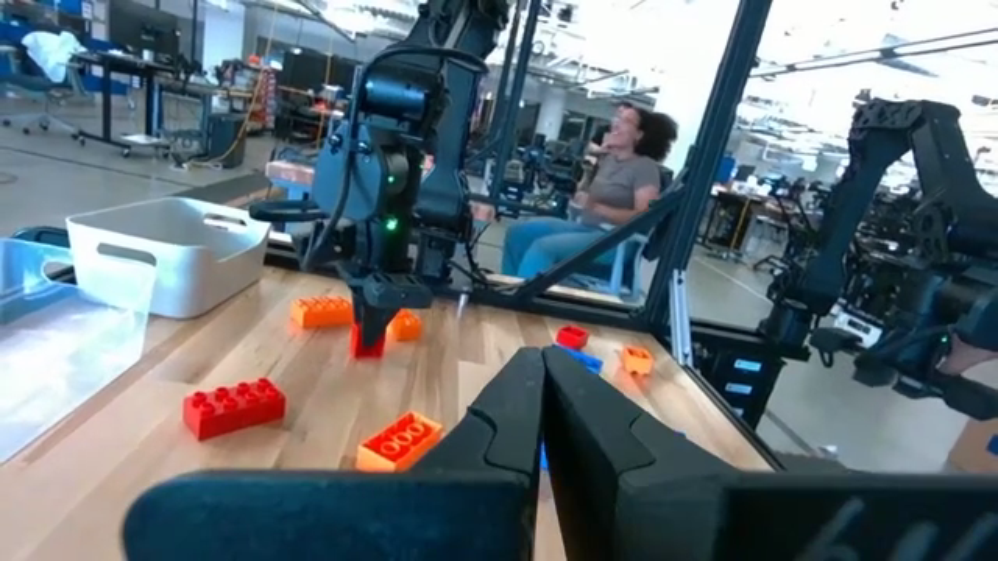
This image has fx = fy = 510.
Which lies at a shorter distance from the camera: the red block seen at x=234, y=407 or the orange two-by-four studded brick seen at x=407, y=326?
It looks like the red block is nearer.

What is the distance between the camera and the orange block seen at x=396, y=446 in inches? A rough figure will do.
Roughly 15 inches.

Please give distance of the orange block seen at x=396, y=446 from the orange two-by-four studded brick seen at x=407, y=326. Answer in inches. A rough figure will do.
Somewhere around 9 inches.

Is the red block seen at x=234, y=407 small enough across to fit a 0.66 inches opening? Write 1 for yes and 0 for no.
0

